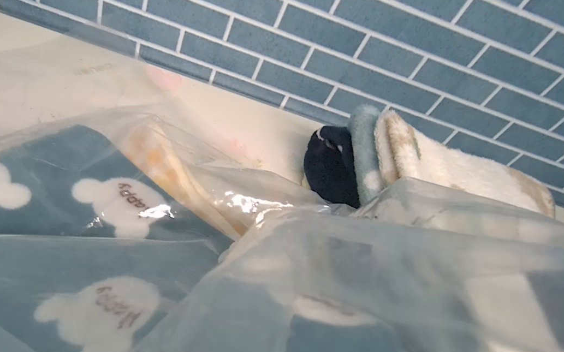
- Estimate, in the real 3D scene, the distance from the spot at pixel 395,119 to the spot at pixel 552,163. I need it in inches.
- 18.4in
- Compare the depth of the spot at pixel 552,163 and the spot at pixel 330,166; which is closer to the camera?
- the spot at pixel 330,166
- Find the depth of the spot at pixel 487,36. I need it in inches.
- 21.9in
